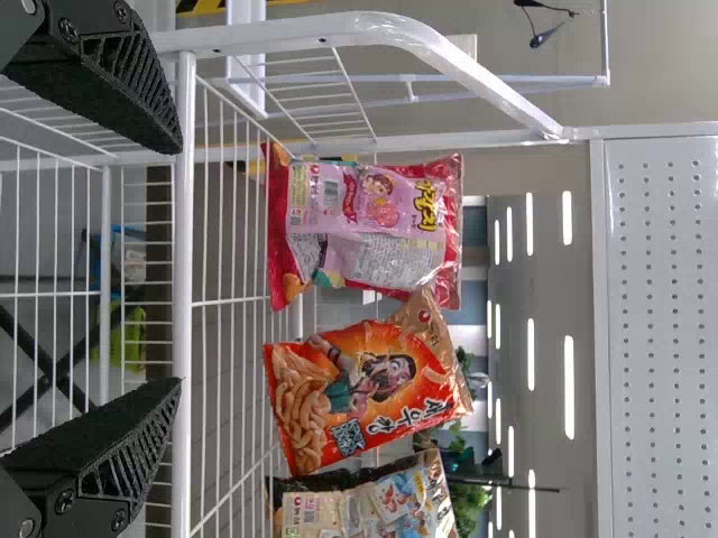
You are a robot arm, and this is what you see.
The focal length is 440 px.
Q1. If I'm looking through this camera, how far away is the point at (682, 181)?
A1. 472 mm.

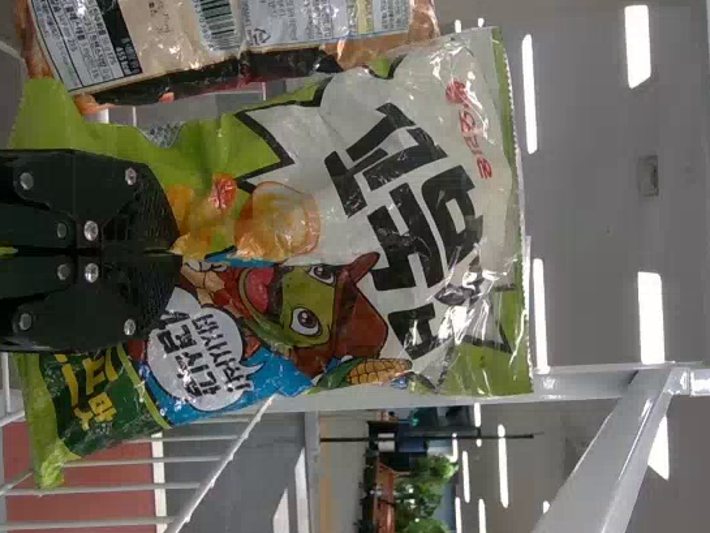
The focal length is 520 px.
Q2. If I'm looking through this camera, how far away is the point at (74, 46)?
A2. 217 mm.

